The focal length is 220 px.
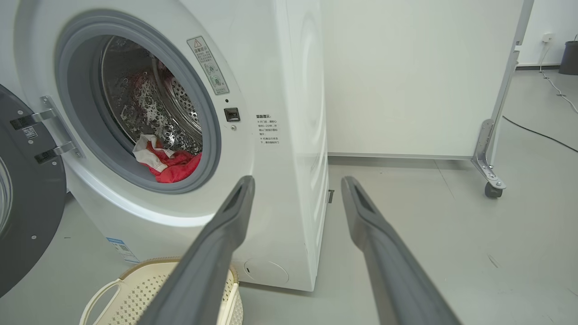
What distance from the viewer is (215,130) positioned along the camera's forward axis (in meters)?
0.331

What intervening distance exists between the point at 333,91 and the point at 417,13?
0.311m

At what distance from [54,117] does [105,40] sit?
0.563 ft

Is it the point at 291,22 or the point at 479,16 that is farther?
the point at 479,16

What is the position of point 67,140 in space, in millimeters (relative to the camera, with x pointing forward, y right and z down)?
(411, -419, -69)

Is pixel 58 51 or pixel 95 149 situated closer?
pixel 58 51

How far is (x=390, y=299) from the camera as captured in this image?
5.7 centimetres

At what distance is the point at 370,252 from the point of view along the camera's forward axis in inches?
2.93

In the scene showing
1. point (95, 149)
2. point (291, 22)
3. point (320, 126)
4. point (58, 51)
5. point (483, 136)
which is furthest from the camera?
point (483, 136)

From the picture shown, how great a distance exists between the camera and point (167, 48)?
0.917 feet

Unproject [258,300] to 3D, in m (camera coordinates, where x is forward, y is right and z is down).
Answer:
(0.512, -0.066, 0.291)

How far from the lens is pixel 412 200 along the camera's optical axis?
72.0 centimetres

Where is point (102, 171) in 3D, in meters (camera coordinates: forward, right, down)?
(0.445, -0.375, -0.011)

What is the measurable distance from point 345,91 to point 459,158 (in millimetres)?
485

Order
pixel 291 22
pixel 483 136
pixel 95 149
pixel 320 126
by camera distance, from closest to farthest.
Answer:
pixel 291 22, pixel 95 149, pixel 320 126, pixel 483 136

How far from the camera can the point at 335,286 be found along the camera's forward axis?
1.696ft

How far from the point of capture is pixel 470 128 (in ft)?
2.378

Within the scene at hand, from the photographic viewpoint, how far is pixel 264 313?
1.595ft

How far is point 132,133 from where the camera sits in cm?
50.9

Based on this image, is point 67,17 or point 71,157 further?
point 71,157

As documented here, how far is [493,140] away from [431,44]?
402mm

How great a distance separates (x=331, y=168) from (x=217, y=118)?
703 mm

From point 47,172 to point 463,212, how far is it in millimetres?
1006
